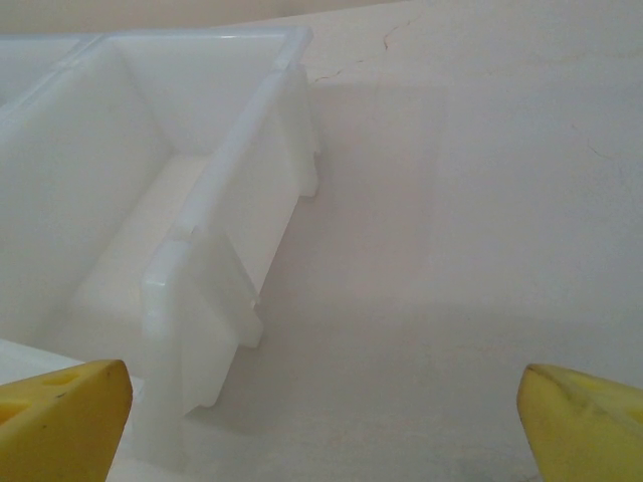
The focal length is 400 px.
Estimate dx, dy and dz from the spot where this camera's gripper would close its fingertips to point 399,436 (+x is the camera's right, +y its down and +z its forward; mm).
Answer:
(28, 37, 49)

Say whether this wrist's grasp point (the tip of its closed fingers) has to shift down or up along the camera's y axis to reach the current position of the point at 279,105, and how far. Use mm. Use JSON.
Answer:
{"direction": "up", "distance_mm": 87}

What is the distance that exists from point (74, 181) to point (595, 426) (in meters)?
0.219

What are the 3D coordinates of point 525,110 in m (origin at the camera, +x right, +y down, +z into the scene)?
(0.126, -0.080, 0.240)

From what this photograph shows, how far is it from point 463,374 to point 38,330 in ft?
0.634

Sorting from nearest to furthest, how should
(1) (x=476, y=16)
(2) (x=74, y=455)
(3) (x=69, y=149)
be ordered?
(2) (x=74, y=455) < (3) (x=69, y=149) < (1) (x=476, y=16)

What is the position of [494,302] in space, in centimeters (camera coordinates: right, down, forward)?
(7.5, 2.6, 16.8)

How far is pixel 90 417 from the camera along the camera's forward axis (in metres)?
0.080

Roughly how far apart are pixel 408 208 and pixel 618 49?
0.198 meters

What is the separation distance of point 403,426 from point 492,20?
31.5cm

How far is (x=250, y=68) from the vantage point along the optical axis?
19.5cm

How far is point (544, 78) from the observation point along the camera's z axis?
0.256 m

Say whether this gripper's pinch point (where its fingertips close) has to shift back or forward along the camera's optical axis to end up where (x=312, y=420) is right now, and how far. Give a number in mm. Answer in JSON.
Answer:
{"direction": "forward", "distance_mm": 57}

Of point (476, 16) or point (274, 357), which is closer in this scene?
point (274, 357)

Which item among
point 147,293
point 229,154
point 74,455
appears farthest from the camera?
point 229,154

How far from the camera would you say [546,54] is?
0.272 meters

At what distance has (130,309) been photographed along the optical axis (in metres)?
0.192

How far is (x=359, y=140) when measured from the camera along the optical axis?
0.807 feet

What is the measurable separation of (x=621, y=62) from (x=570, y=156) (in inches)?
4.00

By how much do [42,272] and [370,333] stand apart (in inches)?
6.09

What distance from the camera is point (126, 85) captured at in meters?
0.216

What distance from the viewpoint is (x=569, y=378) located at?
0.082 metres

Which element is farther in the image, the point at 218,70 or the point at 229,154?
the point at 218,70

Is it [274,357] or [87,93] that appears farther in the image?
[87,93]

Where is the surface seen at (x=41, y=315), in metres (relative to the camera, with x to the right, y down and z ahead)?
(-0.133, 0.036, 0.187)

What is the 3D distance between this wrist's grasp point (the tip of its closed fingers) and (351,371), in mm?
69

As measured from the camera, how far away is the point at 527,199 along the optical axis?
0.653 feet
